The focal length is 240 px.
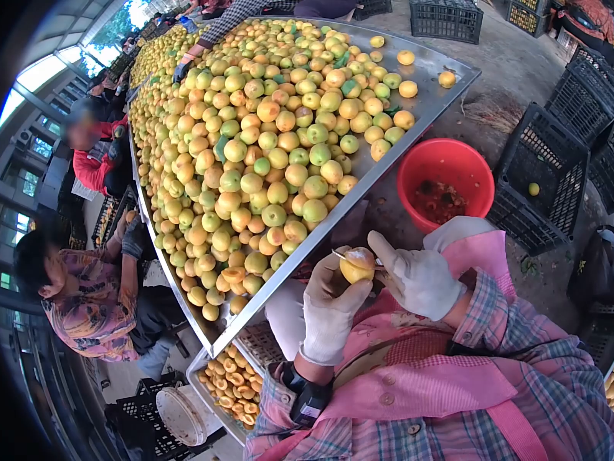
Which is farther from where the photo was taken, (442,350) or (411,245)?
(411,245)

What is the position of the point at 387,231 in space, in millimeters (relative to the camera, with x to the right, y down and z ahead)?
(297, 3, 836)

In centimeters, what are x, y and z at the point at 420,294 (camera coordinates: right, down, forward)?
(14.0, 8.1, 26.2)

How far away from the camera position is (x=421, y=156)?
65.0 cm

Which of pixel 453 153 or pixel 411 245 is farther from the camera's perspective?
pixel 411 245

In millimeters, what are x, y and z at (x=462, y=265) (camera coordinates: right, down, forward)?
(273, 62, 348)

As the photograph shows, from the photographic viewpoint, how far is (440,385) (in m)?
0.18

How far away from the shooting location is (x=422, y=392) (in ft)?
0.61

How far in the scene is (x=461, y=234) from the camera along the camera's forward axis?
368mm

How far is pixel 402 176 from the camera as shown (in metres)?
0.62

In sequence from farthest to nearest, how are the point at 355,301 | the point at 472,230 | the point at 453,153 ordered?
the point at 453,153
the point at 472,230
the point at 355,301

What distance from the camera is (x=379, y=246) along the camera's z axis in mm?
271

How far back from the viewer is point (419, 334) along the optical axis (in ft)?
1.06

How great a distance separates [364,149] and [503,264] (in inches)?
15.88

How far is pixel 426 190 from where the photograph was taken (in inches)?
32.28

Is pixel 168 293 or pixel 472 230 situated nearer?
pixel 472 230

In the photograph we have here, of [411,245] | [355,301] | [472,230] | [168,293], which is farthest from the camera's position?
[411,245]

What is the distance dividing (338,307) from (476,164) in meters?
0.63

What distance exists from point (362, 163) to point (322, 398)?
0.48 meters

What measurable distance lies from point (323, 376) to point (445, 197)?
0.79 m

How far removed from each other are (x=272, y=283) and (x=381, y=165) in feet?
1.07

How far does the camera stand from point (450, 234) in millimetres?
410

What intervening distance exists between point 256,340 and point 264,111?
28.41 inches
